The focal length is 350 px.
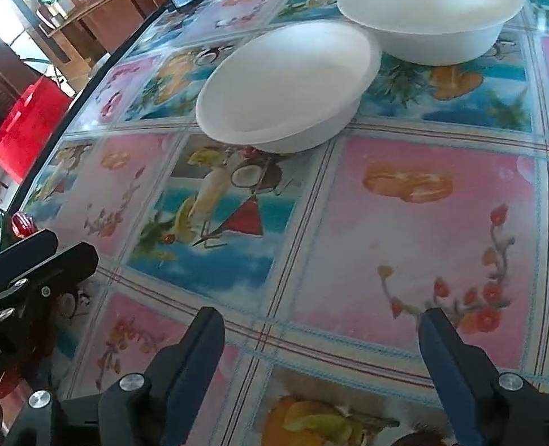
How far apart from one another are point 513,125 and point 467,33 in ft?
0.223

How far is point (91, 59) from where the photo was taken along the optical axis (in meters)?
1.842

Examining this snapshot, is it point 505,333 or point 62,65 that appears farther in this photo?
point 62,65

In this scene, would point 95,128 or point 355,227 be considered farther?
point 95,128

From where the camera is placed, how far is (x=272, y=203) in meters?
0.226

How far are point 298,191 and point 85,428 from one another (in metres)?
0.183

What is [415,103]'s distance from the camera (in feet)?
0.725

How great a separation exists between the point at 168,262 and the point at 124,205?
9.1 cm

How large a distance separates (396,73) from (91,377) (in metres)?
0.329

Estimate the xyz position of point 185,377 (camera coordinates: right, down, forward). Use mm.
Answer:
(-25, 41, 84)

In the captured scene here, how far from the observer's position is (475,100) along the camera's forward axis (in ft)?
0.666

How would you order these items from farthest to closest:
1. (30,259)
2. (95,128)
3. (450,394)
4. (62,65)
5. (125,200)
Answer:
(62,65)
(95,128)
(125,200)
(30,259)
(450,394)

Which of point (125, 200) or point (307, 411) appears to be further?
point (125, 200)

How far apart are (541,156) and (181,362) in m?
0.217

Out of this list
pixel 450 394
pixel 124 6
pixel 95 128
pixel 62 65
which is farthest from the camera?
pixel 62 65

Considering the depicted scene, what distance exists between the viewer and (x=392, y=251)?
0.179 metres

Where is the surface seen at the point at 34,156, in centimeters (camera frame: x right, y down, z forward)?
(-55.5, -14.8, 65.1)

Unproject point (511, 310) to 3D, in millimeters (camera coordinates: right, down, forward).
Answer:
(114, 44, 138)

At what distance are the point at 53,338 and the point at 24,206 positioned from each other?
9.84 inches

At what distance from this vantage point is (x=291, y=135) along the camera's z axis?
0.613 feet

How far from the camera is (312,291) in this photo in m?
0.186

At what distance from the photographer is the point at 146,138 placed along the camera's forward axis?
1.079ft

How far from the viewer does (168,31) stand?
1.580 ft
